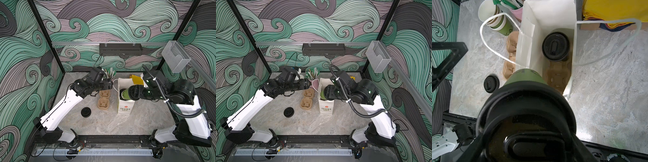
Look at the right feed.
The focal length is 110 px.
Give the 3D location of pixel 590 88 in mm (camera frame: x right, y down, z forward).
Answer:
(190, 26, 449)

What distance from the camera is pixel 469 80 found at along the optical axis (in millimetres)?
605

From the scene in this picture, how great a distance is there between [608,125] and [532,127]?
1.467 feet

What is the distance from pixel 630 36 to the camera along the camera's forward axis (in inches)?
16.81

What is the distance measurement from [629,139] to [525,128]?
0.48m

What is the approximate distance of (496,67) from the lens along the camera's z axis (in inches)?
22.16

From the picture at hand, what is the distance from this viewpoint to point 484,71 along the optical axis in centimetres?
58.2

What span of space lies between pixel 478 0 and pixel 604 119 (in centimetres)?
90.1

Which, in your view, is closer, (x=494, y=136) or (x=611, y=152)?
(x=494, y=136)

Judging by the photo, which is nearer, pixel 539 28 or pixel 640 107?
pixel 539 28

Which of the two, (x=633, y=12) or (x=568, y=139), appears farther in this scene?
(x=633, y=12)

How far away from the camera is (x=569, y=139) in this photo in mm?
81

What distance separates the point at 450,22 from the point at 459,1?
6.64 inches

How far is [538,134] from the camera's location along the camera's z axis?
0.249 feet

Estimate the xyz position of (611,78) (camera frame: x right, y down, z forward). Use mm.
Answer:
(257, -11, 434)

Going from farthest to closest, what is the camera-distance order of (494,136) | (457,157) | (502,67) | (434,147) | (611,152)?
(457,157) → (502,67) → (611,152) → (434,147) → (494,136)

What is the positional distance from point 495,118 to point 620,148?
499mm

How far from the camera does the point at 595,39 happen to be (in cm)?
45.3

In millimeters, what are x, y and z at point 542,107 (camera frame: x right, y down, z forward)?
(1, 17, 76)

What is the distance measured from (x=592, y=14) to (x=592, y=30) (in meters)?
0.07

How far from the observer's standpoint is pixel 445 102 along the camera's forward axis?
2.139 ft

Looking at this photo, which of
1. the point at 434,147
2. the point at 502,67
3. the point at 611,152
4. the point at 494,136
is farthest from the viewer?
the point at 502,67

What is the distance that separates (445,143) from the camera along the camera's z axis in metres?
0.36
